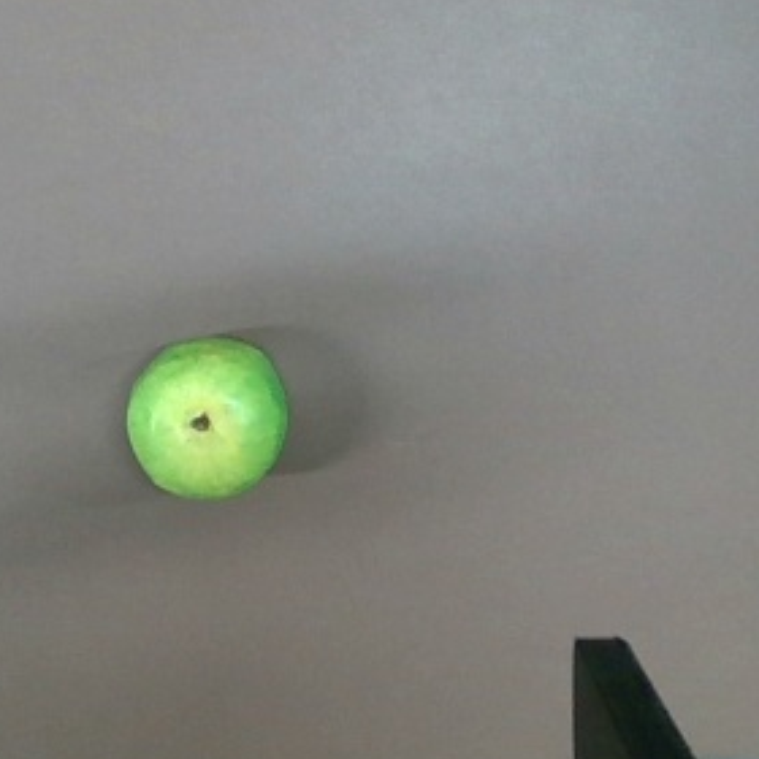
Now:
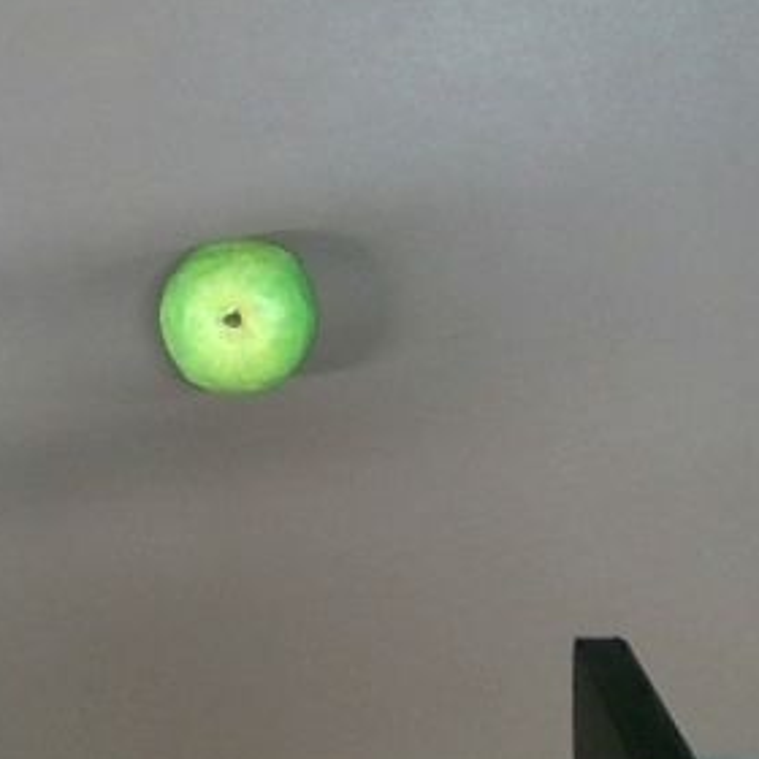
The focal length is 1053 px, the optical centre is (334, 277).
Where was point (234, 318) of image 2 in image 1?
[202, 422]
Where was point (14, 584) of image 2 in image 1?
out of view
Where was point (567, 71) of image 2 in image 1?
[541, 160]
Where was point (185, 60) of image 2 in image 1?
[153, 156]
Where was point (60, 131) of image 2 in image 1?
[27, 229]
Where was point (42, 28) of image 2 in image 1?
[7, 126]
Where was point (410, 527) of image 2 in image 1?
[392, 631]
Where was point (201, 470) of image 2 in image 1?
[175, 575]
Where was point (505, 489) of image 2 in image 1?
[490, 589]
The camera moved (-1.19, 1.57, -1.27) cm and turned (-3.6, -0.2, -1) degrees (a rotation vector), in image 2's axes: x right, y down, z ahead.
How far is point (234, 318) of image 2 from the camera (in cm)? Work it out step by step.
Same point in image 1: (202, 422)
Lens distortion: small
Corrected for the turn = (202, 422) rotated by (3.6, 0.2, 1) degrees = (205, 353)
Parallax in y = 353 - 318 = 35 px
Pixels from centre = 353 - 277 = 76 px
Depth = (focal length · move down - pixels from centre · move ahead) / parallax = (1053 · 1.57 - 76 · (-1.27)) / 35 = (1653.21 - (-96.52)) / 35 = 1749.73 / 35 = 50.0 cm
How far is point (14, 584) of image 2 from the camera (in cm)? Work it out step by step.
Same point in image 1: out of view, so can't triangulate
Depth by eye ≈ 59.9 cm
